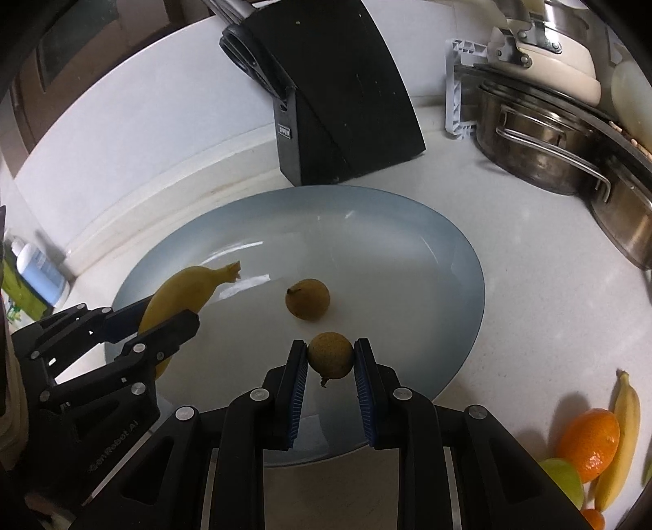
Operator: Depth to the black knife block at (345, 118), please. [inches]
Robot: The depth is 8.1 in.
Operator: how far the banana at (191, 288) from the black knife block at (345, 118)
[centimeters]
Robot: Roughly 20.2 cm in a straight line.
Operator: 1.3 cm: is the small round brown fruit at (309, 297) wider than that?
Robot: yes
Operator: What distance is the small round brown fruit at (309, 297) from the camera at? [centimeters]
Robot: Somewhere near 14.7 cm.
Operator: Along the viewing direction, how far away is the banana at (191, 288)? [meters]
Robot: The depth is 0.136 m.
